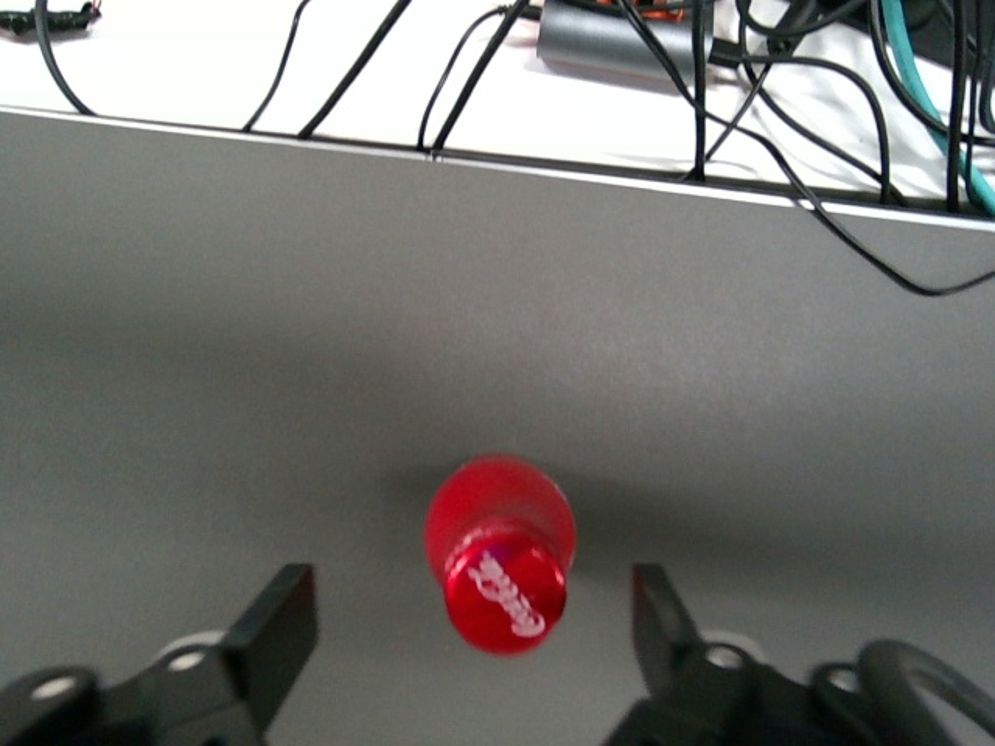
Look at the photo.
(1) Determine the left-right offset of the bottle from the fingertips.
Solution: right 0.8 cm
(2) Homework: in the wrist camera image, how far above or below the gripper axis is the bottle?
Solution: up 0.3 cm
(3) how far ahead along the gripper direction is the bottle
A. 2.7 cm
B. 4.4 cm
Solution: A
